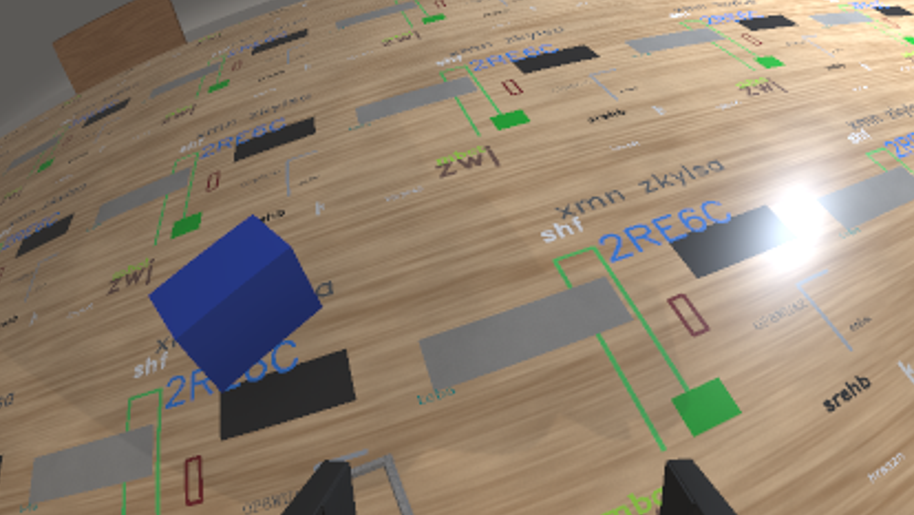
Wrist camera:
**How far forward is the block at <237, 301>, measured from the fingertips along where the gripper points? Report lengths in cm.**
6.7 cm

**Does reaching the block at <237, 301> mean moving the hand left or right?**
left

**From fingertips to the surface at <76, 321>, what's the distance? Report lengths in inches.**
10.4 in

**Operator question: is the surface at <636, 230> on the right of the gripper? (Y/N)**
Y

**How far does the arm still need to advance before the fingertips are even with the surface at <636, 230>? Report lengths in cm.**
11.9 cm

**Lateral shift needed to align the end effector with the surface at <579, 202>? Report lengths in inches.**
1.3 in to the right

